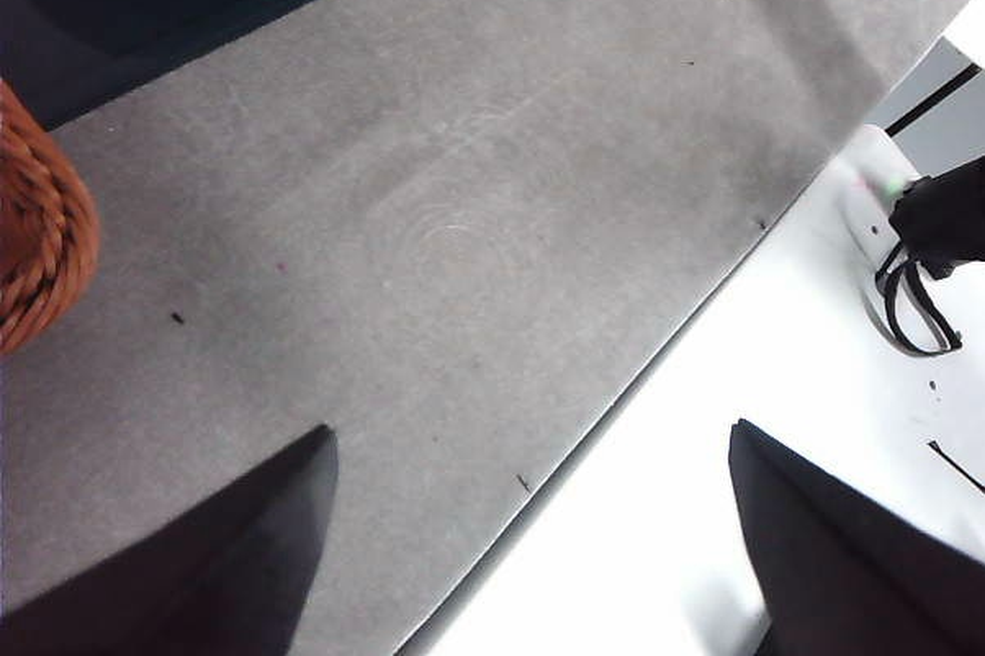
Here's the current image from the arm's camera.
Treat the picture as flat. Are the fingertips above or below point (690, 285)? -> below
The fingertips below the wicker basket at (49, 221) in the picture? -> yes
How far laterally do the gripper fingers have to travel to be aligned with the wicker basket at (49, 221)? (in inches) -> left: 5.6 inches
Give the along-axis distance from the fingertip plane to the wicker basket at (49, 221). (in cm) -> about 10.4 centimeters
